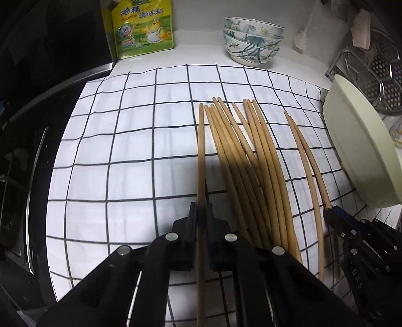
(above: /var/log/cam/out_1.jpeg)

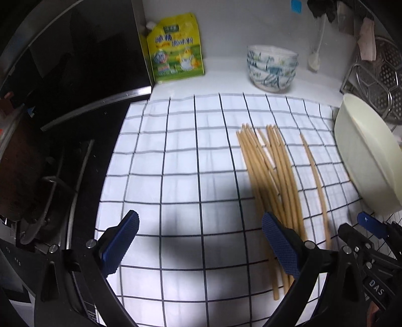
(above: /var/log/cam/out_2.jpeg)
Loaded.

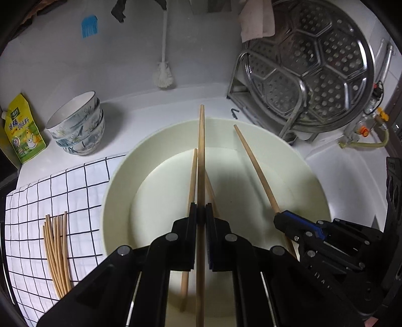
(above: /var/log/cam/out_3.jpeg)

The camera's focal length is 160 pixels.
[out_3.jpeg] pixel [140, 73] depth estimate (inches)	11.1
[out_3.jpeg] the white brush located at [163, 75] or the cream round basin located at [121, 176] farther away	white brush
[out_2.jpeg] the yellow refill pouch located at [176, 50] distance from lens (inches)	11.2
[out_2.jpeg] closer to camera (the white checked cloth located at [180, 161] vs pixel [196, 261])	pixel [196, 261]
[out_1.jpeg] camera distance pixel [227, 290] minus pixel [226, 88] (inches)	-3.9
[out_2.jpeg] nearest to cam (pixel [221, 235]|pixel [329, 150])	pixel [221, 235]
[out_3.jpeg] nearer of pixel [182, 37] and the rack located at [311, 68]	rack located at [311, 68]
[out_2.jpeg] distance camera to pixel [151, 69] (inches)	12.2
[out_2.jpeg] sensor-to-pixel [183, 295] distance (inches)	4.8
